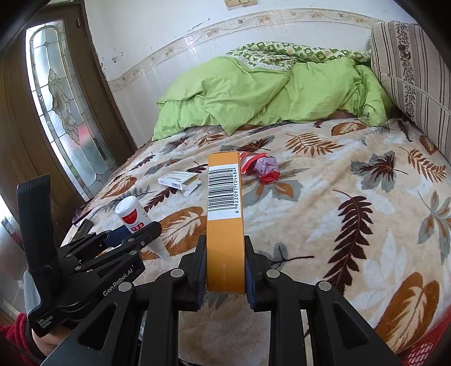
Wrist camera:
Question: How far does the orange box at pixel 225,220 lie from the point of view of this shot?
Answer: 10.9 cm.

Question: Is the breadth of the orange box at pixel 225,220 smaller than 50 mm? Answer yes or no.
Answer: Yes.

